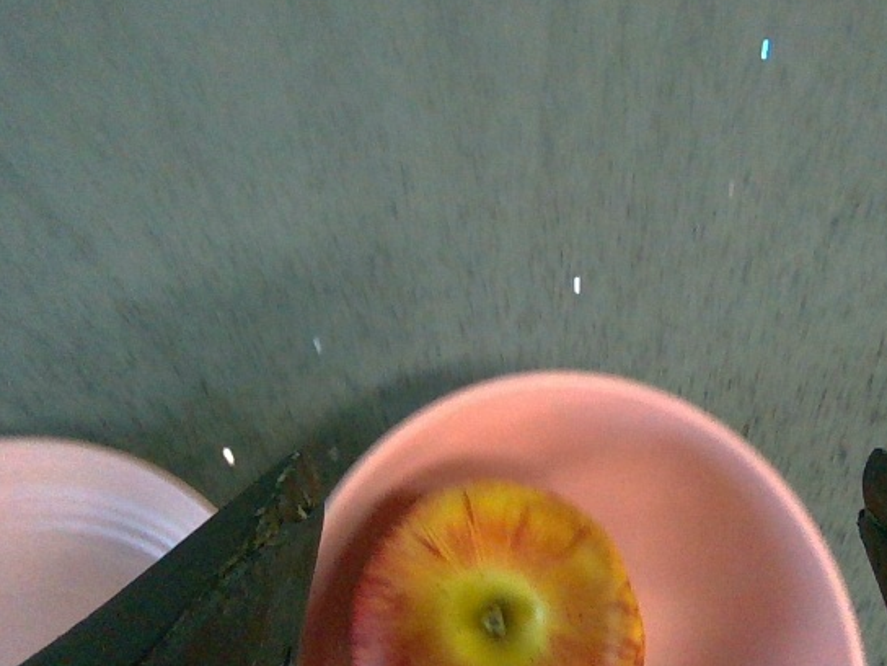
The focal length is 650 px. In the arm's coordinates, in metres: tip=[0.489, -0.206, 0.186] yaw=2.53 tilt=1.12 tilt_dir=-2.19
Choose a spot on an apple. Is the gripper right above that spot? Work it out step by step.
Apple: at (498, 616)
Spot straight below the gripper: (545, 551)
Error right in the image: about -0.010 m
Error up in the image: about -0.013 m
Image right, in the arm's axes = (cos(yaw), sin(yaw)) = (cos(2.53), sin(2.53)) = (-0.819, 0.574)
Image up, in the arm's axes = (-sin(yaw), cos(yaw)) = (-0.574, -0.819)
Move = error right * image right + error up * image up = -0.010 * (-0.819, 0.574) + (-0.013) * (-0.574, -0.819) = (0.016, 0.005) m
Target = tip + move = (0.489, -0.206) + (0.016, 0.005) = (0.505, -0.201) m
Distance to move = sqrt(0.016^2 + 0.005^2) = 0.017 m
Lined up (within 0.02 m)? 0.017 < 0.02, so yes
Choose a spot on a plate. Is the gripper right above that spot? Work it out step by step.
Plate: at (62, 536)
Spot straight below the gripper: (545, 551)
Error right in the image: about -0.140 m
Error up in the image: about 0.014 m
Image right, in the arm's axes = (cos(yaw), sin(yaw)) = (cos(2.53), sin(2.53)) = (-0.819, 0.574)
Image up, in the arm's axes = (-sin(yaw), cos(yaw)) = (-0.574, -0.819)
Move = error right * image right + error up * image up = -0.140 * (-0.819, 0.574) + 0.014 * (-0.574, -0.819) = (0.107, -0.092) m
Target = tip + move = (0.489, -0.206) + (0.107, -0.092) = (0.596, -0.298) m
Distance to move = sqrt(0.107^2 + (-0.092)^2) = 0.141 m
Lined up (within 0.02 m)? 0.141 >= 0.02, so no
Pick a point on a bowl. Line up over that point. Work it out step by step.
Bowl: at (734, 526)
Spot straight below the gripper: (545, 551)
Error right in the image: about 0.052 m
Error up in the image: about 0.013 m
Image right, in the arm's axes = (cos(yaw), sin(yaw)) = (cos(2.53), sin(2.53)) = (-0.819, 0.574)
Image up, in the arm's axes = (-sin(yaw), cos(yaw)) = (-0.574, -0.819)
Move = error right * image right + error up * image up = 0.052 * (-0.819, 0.574) + 0.013 * (-0.574, -0.819) = (-0.050, 0.019) m
Target = tip + move = (0.489, -0.206) + (-0.050, 0.019) = (0.439, -0.187) m
Distance to move = sqrt((-0.050)^2 + 0.019^2) = 0.053 m
Lined up before the move (within 0.02 m)? 0.053 >= 0.02, so no
